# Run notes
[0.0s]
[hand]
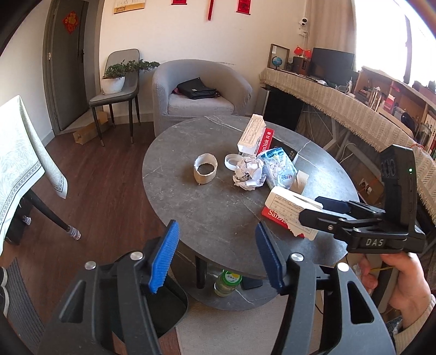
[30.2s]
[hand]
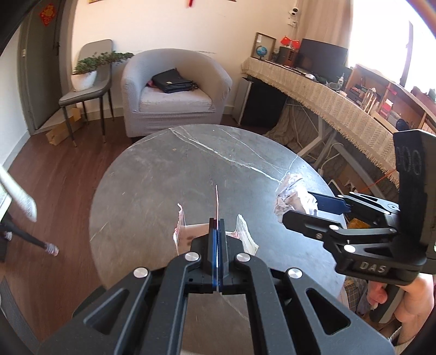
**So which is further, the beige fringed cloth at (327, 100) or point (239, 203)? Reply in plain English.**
Looking at the beige fringed cloth at (327, 100) and point (239, 203), the one further back is the beige fringed cloth at (327, 100).

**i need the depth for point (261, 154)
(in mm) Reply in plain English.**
Point (261, 154) is at a depth of 386mm.

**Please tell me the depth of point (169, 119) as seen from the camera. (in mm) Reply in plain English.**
From where the picture was taken, point (169, 119) is about 1013mm away.

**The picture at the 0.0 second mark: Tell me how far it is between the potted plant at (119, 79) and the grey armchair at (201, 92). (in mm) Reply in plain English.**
The direct distance between the potted plant at (119, 79) and the grey armchair at (201, 92) works out to 703mm.

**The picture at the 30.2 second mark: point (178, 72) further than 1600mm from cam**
Nope

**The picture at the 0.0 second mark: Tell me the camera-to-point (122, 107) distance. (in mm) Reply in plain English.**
The estimated depth of point (122, 107) from the camera is 1466mm.

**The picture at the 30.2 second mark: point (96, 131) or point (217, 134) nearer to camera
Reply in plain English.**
Comparing point (96, 131) and point (217, 134), the smaller distance from the camera belongs to point (217, 134).

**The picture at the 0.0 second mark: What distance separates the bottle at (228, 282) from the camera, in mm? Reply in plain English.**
From where the picture was taken, the bottle at (228, 282) is about 350mm away.

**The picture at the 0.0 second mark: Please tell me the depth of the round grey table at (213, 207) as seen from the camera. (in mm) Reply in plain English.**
Seen from the camera, the round grey table at (213, 207) lies at a depth of 232mm.

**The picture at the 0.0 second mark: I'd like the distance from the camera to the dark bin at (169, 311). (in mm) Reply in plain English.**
From where the picture was taken, the dark bin at (169, 311) is about 468mm away.

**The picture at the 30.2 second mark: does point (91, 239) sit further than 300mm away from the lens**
Nope

